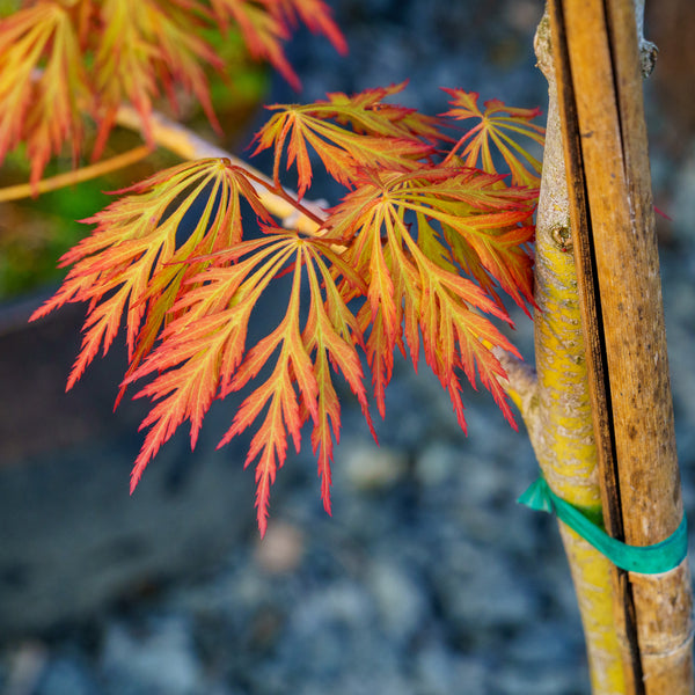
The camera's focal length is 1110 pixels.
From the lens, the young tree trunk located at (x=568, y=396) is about 10.5 inches away.
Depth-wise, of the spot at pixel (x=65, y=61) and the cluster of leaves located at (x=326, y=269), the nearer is the cluster of leaves located at (x=326, y=269).
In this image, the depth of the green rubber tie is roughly 10.8 inches.
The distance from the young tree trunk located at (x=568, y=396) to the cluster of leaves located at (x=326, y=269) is 2.6 inches.
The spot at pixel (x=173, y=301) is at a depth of 10.3 inches.
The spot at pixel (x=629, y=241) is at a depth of 9.0 inches.
